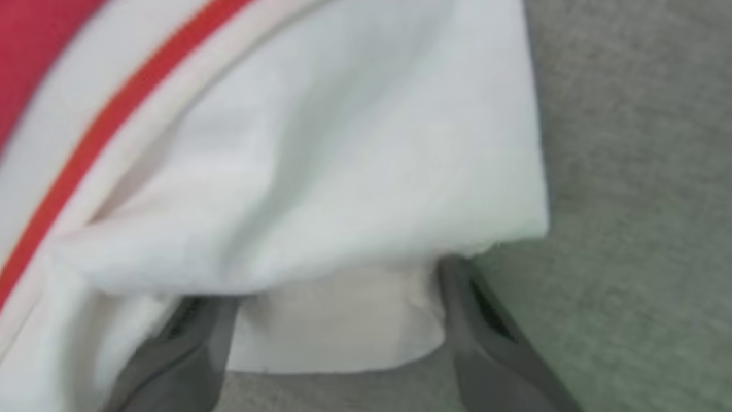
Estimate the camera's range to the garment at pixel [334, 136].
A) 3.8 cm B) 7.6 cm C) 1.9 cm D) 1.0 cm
B)

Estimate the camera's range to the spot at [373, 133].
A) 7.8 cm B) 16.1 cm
A)

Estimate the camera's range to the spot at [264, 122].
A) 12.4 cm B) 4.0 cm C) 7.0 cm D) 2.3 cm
C)

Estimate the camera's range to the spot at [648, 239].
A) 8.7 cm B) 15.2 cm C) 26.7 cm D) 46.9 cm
A)

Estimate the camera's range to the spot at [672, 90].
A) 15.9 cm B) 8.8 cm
B)

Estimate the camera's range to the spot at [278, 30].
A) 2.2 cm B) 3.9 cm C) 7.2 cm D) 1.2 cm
C)

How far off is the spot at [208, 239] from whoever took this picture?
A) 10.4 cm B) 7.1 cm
B)

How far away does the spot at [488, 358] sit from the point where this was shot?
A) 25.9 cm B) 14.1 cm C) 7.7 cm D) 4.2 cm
C)

